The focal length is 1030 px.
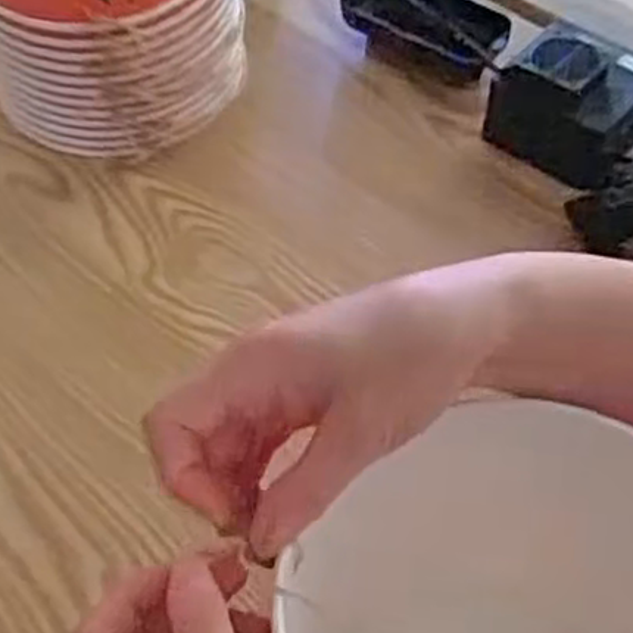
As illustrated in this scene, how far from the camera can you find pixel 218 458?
1.117 ft

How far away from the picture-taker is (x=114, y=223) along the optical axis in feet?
2.04

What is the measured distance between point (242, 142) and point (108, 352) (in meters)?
0.19

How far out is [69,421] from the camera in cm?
53.3

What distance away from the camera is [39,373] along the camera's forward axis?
0.55 meters

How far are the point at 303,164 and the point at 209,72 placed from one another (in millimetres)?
80

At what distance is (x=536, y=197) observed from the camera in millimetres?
642

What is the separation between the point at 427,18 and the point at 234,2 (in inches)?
5.18

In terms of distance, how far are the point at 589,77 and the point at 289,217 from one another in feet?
0.61

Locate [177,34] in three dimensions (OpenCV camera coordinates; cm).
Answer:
(-8.1, -15.9, 61.3)

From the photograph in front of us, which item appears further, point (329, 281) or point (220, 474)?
point (329, 281)

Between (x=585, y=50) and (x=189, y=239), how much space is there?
251 millimetres

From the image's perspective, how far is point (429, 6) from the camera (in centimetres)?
70.9

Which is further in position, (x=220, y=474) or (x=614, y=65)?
(x=614, y=65)

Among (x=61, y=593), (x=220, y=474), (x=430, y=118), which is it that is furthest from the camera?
(x=430, y=118)

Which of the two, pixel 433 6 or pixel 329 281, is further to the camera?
pixel 433 6

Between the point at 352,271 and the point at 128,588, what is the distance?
312 millimetres

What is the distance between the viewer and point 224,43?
2.143 ft

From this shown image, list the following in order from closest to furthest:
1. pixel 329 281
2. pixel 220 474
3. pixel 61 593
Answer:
pixel 220 474
pixel 61 593
pixel 329 281

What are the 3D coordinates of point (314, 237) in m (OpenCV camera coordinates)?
(-0.002, -0.045, 0.623)

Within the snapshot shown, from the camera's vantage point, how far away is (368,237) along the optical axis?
62.2 centimetres

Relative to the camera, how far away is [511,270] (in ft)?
1.18

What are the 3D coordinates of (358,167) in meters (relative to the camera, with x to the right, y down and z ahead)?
(0.025, -0.091, 0.665)
